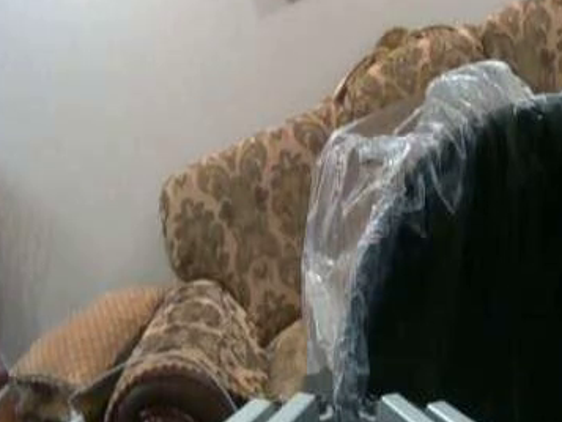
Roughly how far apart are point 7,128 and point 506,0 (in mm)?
2094

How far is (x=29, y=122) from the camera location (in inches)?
82.86

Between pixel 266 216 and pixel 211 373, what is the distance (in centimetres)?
59.9

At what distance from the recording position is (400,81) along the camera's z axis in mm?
1865

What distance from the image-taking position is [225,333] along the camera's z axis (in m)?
1.557

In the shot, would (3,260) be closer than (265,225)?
No

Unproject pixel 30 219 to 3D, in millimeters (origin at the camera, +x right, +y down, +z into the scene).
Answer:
(-1008, 27, 2132)

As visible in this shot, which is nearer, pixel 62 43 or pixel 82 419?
pixel 82 419

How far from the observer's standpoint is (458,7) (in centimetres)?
212.2

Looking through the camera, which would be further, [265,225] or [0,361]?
[0,361]

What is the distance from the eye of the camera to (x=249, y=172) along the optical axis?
185.7 centimetres

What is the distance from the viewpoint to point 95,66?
2.096m

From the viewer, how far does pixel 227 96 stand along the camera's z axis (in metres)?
2.122

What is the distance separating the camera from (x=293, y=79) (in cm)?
212.6

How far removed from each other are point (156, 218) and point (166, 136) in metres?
0.256

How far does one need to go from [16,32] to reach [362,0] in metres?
1.384

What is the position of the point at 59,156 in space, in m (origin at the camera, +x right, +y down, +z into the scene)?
(-0.889, -0.164, 2.119)

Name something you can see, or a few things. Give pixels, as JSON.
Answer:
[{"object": "liner", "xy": [402, 172]}]
